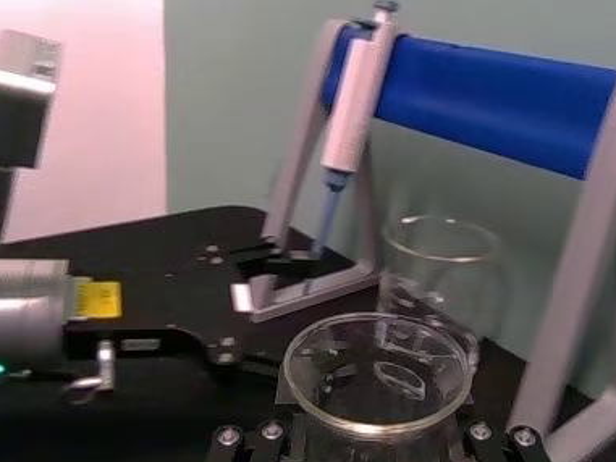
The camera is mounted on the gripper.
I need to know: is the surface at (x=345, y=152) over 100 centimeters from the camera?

No

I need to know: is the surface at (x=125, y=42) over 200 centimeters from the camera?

No

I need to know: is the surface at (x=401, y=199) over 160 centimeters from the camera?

No

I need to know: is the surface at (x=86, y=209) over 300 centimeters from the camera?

No

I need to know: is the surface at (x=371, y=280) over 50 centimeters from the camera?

Yes

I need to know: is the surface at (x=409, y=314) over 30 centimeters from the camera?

Yes

